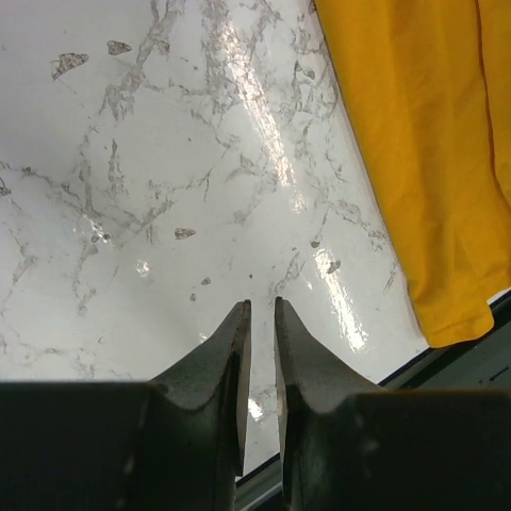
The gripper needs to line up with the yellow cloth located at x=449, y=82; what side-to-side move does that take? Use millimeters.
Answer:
108 millimeters right
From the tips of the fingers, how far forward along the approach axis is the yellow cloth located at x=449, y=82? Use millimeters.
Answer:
148 millimeters
